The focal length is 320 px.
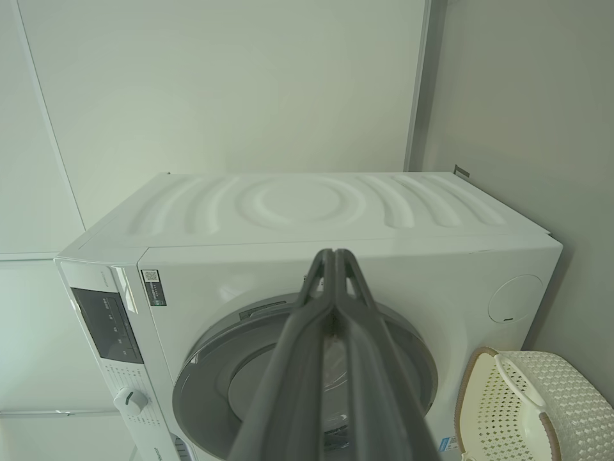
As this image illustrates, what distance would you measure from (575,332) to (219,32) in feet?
3.226

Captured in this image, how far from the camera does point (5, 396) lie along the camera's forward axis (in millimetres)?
1250

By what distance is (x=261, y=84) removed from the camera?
2.822ft

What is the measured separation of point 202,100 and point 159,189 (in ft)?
1.260

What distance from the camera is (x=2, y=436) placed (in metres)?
1.206

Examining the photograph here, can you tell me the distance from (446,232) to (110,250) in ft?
1.563

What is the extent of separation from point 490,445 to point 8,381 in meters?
1.656

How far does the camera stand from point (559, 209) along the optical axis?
0.502 m

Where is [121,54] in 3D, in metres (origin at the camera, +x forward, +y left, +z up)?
(0.794, 0.467, 0.444)

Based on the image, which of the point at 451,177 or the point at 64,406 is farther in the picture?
the point at 64,406

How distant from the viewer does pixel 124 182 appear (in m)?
0.941

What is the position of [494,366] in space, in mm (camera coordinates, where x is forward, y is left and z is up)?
(566, -350, -255)

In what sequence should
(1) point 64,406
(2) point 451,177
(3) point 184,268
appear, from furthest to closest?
(1) point 64,406, (2) point 451,177, (3) point 184,268

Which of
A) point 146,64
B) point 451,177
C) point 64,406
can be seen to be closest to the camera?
point 451,177

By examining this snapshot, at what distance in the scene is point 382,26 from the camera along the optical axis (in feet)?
2.712

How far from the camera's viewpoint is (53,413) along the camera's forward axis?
128.7 centimetres

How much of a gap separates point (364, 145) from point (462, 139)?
11.56 inches

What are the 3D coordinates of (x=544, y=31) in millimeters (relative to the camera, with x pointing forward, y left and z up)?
(519, -422, 355)

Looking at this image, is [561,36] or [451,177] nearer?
[561,36]

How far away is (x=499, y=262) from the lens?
0.471 m

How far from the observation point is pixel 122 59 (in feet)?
2.622

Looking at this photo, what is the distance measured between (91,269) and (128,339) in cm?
12.3

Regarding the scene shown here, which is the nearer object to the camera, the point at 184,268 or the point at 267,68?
the point at 184,268
